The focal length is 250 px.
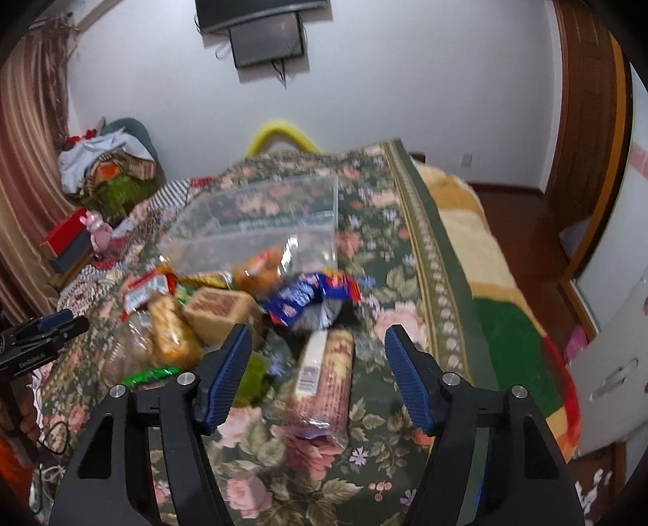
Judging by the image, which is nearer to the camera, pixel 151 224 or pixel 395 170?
pixel 395 170

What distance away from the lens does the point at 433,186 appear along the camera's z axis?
42.9 centimetres

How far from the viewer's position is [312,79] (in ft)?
3.675

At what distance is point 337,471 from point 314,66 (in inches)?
62.05

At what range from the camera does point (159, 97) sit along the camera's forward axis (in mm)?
1103

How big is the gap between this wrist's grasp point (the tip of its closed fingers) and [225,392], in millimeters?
63

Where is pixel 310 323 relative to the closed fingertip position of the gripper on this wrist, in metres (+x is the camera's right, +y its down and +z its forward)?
(-0.007, 0.013, 0.093)

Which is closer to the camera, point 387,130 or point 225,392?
point 225,392

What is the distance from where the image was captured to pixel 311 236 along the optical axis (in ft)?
0.926

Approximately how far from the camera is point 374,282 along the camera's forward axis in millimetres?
285

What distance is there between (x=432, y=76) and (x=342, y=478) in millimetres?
1704

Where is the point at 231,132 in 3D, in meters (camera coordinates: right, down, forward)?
(-0.528, -0.847, 1.334)

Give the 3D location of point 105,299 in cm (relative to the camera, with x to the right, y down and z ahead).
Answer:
(-45.5, 6.6, 39.6)

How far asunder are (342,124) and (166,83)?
1192 mm

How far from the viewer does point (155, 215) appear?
35.76 inches

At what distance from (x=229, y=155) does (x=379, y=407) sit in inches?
64.69

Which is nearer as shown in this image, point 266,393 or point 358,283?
point 266,393

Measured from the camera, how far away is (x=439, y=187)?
0.420 metres

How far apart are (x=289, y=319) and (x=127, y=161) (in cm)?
165.7

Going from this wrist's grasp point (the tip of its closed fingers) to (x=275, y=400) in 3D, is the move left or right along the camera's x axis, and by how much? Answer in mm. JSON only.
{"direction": "left", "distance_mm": 35}

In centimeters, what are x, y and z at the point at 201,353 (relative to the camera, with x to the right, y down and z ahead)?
(-11.6, 8.5, 22.2)

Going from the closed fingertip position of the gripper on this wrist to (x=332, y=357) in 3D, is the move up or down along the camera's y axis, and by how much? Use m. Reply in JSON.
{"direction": "down", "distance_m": 0.037}

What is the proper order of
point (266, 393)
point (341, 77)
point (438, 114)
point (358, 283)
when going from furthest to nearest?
point (438, 114), point (341, 77), point (358, 283), point (266, 393)

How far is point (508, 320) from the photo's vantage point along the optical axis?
22.1 cm

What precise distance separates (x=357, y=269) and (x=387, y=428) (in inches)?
7.66

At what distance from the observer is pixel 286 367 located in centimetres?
22.2

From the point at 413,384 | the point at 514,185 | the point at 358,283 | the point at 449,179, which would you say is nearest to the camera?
the point at 413,384
